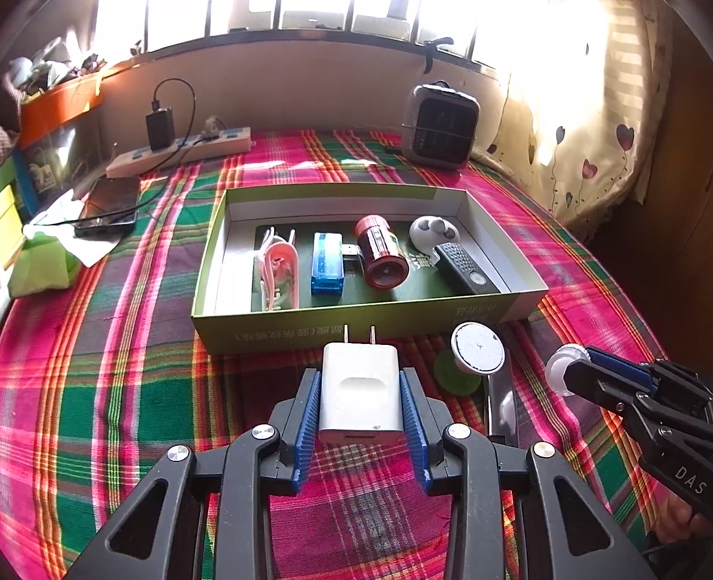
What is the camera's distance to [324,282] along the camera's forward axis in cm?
19.0

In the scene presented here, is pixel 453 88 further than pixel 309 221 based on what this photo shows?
Yes

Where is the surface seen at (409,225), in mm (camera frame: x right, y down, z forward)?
(52, -63, 274)

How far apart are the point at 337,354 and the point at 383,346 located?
2.0 cm

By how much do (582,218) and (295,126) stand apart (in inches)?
26.72

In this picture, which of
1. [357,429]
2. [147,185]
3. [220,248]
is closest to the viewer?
[357,429]

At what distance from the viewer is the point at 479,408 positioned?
152 millimetres

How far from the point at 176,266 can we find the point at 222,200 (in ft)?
0.22

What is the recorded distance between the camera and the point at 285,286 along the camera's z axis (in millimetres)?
170

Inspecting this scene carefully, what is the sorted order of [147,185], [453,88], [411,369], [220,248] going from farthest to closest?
[453,88], [147,185], [220,248], [411,369]

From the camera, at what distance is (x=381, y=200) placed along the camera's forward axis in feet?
0.88

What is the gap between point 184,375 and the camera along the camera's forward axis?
141mm

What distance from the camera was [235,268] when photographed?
204mm

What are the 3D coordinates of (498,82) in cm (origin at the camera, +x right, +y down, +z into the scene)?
(34.2, -50.8, 49.8)

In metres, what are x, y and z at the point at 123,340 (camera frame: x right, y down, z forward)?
(-0.162, 0.033, 0.148)

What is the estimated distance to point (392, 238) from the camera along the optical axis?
20.2cm

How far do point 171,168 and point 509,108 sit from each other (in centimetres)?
69.3

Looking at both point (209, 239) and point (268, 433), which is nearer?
point (268, 433)

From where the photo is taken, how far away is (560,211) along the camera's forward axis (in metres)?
0.50

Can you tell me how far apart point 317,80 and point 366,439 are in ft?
1.96

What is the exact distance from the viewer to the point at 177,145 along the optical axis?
0.35m

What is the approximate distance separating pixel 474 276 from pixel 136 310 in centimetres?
25.2
